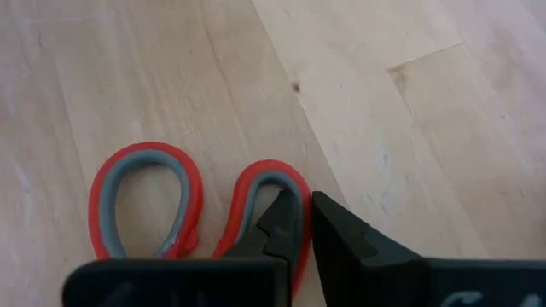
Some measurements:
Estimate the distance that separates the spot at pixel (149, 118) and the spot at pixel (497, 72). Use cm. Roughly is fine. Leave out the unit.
16
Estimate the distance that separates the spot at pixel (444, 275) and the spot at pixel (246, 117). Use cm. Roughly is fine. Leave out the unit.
9
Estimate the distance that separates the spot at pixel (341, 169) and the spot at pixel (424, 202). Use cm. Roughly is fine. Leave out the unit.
4
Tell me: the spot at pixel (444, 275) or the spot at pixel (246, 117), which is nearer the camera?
spot at pixel (444, 275)
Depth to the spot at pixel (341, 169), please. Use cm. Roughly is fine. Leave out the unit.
11
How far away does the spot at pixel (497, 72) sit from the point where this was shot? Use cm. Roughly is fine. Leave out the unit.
13
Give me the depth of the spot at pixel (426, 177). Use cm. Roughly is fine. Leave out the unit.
11
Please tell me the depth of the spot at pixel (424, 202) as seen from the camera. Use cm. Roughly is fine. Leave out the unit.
11
